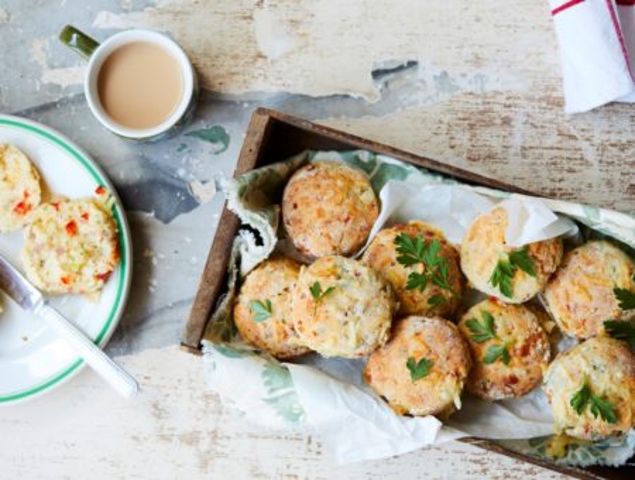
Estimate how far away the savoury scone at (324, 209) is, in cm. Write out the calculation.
Edge pixels: (280, 207), (379, 207)
Physical span: about 6.8 cm
Span in pixels = 379 - 280 = 99 px
Focal length: about 860 px
Distance from the camera = focal length * physical span / span in pixels = 860 * 6.8 / 99 = 59.1 cm
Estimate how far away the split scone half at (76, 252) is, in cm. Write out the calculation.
Edge pixels: (22, 246), (119, 246)
Physical span: about 7.7 cm
Span in pixels = 119 - 22 = 97 px
Distance from the camera = focal length * physical span / span in pixels = 860 * 7.7 / 97 = 68.3 cm
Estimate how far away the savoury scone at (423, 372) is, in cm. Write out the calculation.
Edge pixels: (364, 367), (470, 367)
Physical span: about 6.8 cm
Span in pixels = 470 - 364 = 106 px
Distance from the camera = focal length * physical span / span in pixels = 860 * 6.8 / 106 = 55.2 cm
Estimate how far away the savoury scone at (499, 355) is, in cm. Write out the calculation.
Edge pixels: (493, 297), (493, 400)
Physical span: about 6.9 cm
Span in pixels = 400 - 297 = 103 px
Distance from the camera = focal length * physical span / span in pixels = 860 * 6.9 / 103 = 57.6 cm
